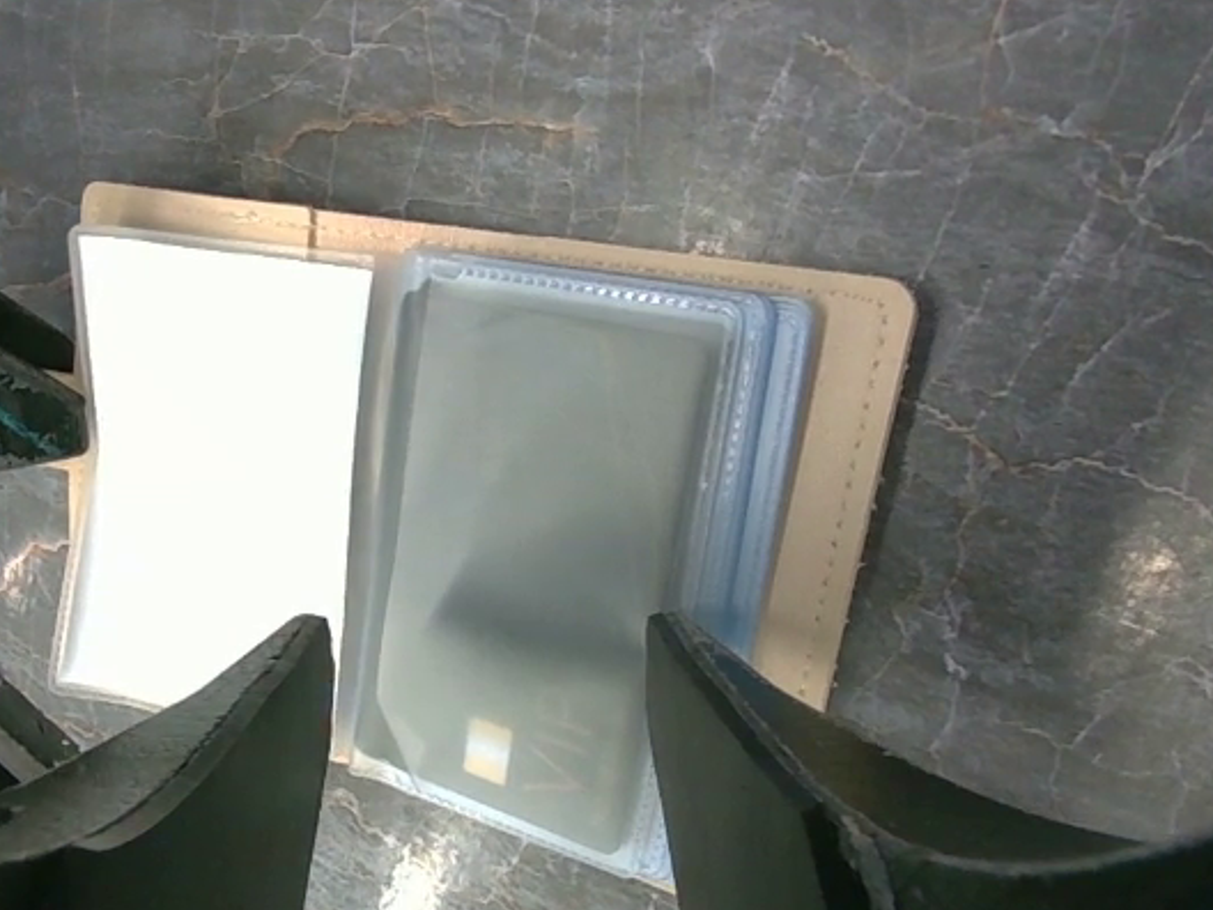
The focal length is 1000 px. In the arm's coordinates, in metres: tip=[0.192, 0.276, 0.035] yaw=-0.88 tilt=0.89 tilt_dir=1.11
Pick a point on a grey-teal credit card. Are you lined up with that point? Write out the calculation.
Grey-teal credit card: at (552, 492)
Where the gripper would land if lowered straight down: (533, 617)
Offset right in the image ≈ 0.004 m
Offset up in the image ≈ 0.021 m
Image right, in the arm's axes = (cos(yaw), sin(yaw)) = (cos(-0.88), sin(-0.88)) = (0.637, -0.771)
Image up, in the arm's axes = (-sin(yaw), cos(yaw)) = (0.771, 0.637)
Move = offset right × image right + offset up × image up = 0.004 × (0.637, -0.771) + 0.021 × (0.771, 0.637) = (0.019, 0.010) m
Target = tip + move = (0.192, 0.276) + (0.019, 0.010) = (0.211, 0.286) m
Length of the move = √(0.019² + 0.010²) = 0.021 m
Lined up (within 0.02 m)? 0.021 ≥ 0.02, so no
